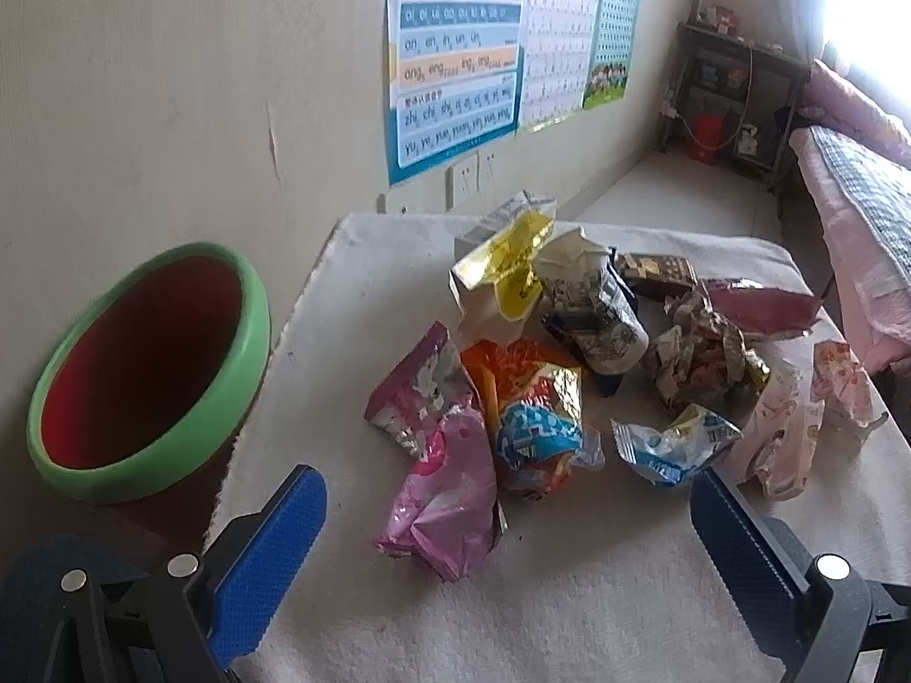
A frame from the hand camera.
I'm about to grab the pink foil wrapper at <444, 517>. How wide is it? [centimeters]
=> 5.1 centimeters.
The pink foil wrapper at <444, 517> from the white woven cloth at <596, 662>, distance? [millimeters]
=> 108 millimeters.
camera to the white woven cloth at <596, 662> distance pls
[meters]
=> 0.182 meters.
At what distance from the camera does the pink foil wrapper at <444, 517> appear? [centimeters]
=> 19.7 centimeters.
